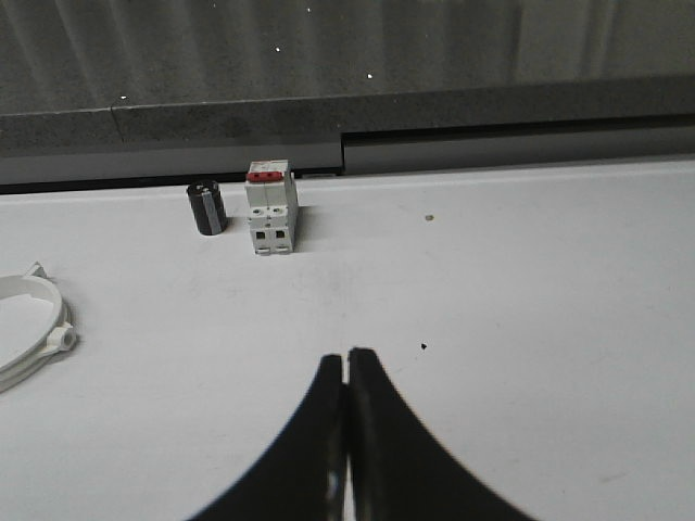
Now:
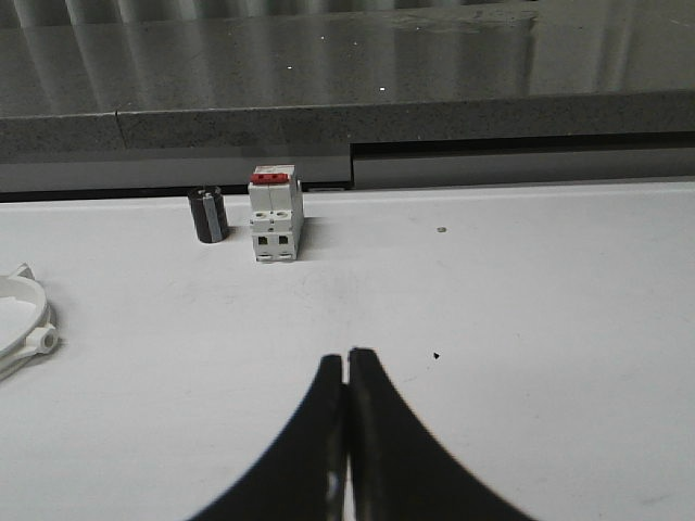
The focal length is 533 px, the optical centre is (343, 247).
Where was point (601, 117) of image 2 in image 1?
[581, 103]
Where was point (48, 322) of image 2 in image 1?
[65, 321]
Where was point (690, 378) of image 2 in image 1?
[649, 362]
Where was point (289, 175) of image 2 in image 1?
[283, 172]
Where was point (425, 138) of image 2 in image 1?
[412, 126]
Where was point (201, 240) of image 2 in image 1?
[201, 233]
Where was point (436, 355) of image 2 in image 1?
[423, 346]
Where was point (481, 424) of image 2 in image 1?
[463, 410]
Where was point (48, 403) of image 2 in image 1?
[74, 399]
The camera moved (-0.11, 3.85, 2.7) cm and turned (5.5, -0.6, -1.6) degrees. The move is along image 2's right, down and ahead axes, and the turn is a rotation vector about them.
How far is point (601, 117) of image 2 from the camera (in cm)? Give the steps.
Same point in image 1: (581, 103)
Lens distortion: small
With the camera's turn undone = (581, 103) rotated by (-5.5, 0.6, 1.6) degrees = (586, 163)
Parallax in y = 163 - 117 = 46 px
Pixels from centre = 163 - 247 = -84 px
Depth = (focal length * move down - pixels from centre * move ahead) / parallax = (533 * 3.85 - (-84) * 2.7) / 46 = (2052.05 - (-226.8)) / 46 = 2278.85 / 46 = 49.5 cm
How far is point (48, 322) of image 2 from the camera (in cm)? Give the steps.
Same point in image 1: (65, 321)
Lens distortion: small
With the camera's turn undone = (65, 321) rotated by (-5.5, 0.6, 1.6) degrees = (65, 366)
Parallax in y = 366 - 322 = 44 px
Pixels from centre = 366 - 247 = 119 px
Depth = (focal length * move down - pixels from centre * move ahead) / parallax = (533 * 3.85 - 119 * 2.7) / 44 = (2052.05 - 321.3) / 44 = 1730.75 / 44 = 39.3 cm
